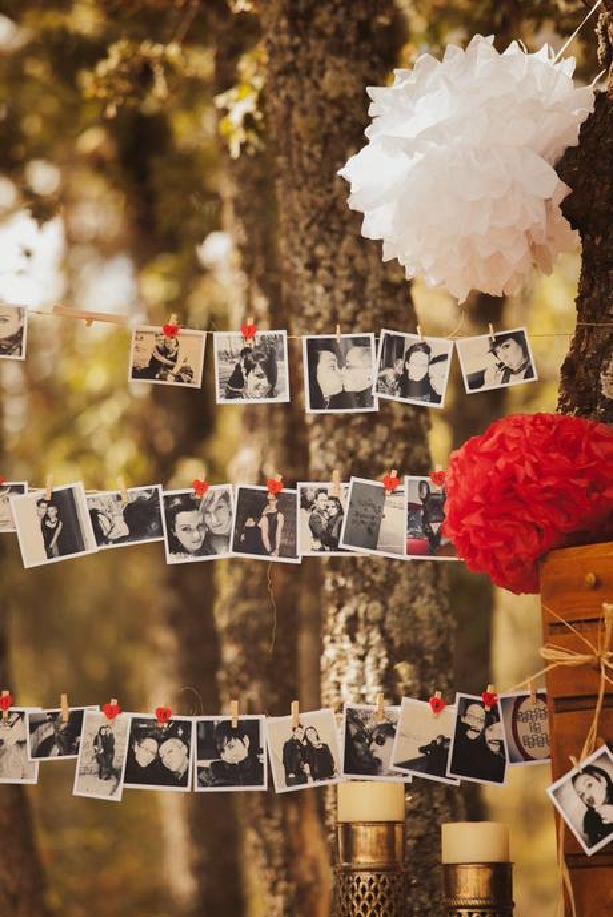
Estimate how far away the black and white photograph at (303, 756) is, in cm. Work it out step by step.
Opposite edges: (300, 712), (311, 787)
Physical size ≈ 17.4 cm
Size in pixels = sqrt((311 - 300)^2 + (787 - 712)^2) = 76 px
Focal length ≈ 1300 px
Distance = focal length * physical size / size in pixels = 1300 * 17.4 / 76 = 297.6 cm
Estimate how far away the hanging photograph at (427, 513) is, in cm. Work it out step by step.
Opposite edges: (430, 476), (431, 560)
Physical size ≈ 19.7 cm
Size in pixels = sqrt((431 - 430)^2 + (560 - 476)^2) = 84 px
Distance = focal length * physical size / size in pixels = 1300 * 19.7 / 84 = 304.9 cm
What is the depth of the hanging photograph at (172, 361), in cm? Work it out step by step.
Opposite edges: (129, 357), (204, 357)
Physical size ≈ 17.8 cm
Size in pixels = 204 - 129 = 75 px
Distance = focal length * physical size / size in pixels = 1300 * 17.8 / 75 = 308.5 cm
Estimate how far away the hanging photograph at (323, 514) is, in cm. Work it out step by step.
Opposite edges: (323, 482), (323, 555)
Physical size ≈ 17.3 cm
Size in pixels = 555 - 482 = 73 px
Distance = focal length * physical size / size in pixels = 1300 * 17.3 / 73 = 308.1 cm
